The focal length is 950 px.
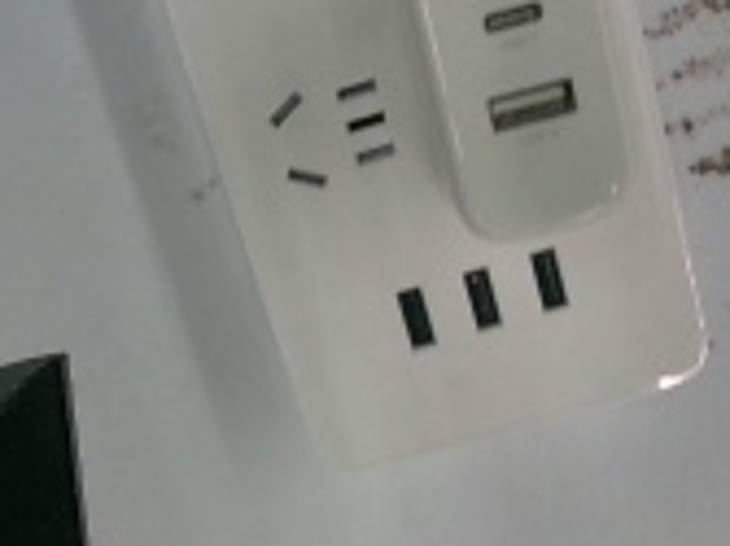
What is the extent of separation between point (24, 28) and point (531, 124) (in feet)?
0.371

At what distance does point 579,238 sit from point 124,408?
0.376ft

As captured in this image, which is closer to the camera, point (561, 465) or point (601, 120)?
point (601, 120)

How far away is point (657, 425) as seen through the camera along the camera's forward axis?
0.229 m

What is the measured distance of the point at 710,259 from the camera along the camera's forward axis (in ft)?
0.728

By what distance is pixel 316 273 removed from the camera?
0.193 m

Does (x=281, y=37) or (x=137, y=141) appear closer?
(x=281, y=37)

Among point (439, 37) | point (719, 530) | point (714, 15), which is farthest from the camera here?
point (719, 530)

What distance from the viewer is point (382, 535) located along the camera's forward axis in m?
0.234

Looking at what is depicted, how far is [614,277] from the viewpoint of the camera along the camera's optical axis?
19.3 centimetres

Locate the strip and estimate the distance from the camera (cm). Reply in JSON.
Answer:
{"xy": [338, 264], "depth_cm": 19.3}

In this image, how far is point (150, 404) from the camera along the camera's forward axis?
22.8cm

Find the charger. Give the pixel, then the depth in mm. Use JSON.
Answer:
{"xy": [517, 58], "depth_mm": 185}

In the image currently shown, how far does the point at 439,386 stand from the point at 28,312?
0.329 feet

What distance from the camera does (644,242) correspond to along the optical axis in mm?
192

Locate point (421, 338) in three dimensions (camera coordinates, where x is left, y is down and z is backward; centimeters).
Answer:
(-1.2, 1.4, -19.5)

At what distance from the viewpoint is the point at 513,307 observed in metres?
0.194

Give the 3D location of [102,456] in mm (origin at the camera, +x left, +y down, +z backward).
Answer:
(65, 45, -231)

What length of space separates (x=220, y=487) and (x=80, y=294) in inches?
2.27
